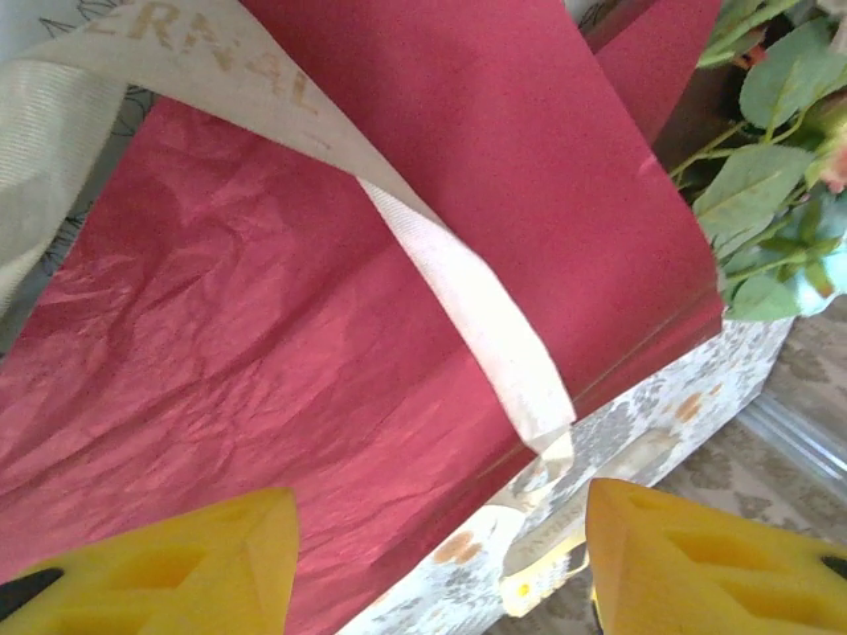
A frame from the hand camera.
<question>In the left-right direction, how far is the paper at (265, 345) from the fingers? A rough figure will do.</question>
<answer>Left: 50 mm.</answer>
<question>What's the forward offset of the paper at (265, 345) from the fingertips along the tool axis? A rough figure will do.</question>
<answer>62 mm.</answer>
